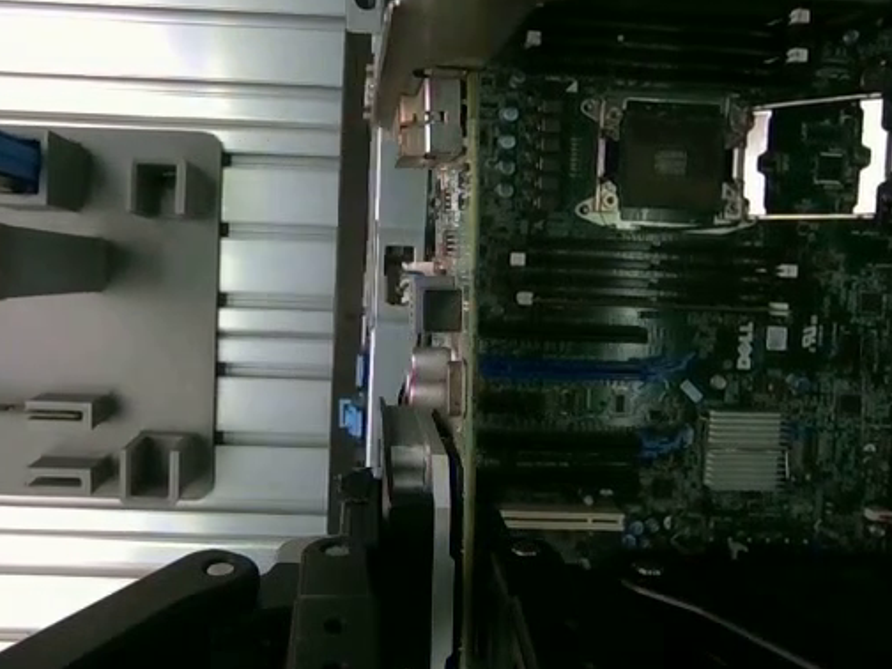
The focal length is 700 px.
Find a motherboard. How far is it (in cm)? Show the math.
Position in the image: (673, 239)
Edges: (670, 548), (676, 59)
Apparent size = sqrt((676 - 670)^2 + (548 - 59)^2) = 489 px
Actual size: about 27.2 cm
Depth = focal length * actual size / apparent size = 700 * 27.2 / 489 = 38.9 cm
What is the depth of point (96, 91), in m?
0.390
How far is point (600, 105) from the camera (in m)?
0.377
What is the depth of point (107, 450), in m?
0.392
